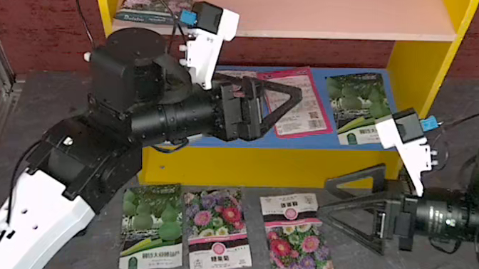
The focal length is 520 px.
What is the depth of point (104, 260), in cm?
94.1
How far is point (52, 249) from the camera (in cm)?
46.5
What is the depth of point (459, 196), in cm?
56.5
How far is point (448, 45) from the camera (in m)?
0.748
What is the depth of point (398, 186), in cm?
56.3
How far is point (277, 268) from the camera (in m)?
0.930
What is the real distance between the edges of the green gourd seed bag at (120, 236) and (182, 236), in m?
0.118
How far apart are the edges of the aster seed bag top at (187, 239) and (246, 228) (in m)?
0.113
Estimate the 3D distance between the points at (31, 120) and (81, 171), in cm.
77.0
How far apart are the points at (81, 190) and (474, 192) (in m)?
0.392
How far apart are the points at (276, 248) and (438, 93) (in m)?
0.396
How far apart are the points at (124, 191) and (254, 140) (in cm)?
55.9
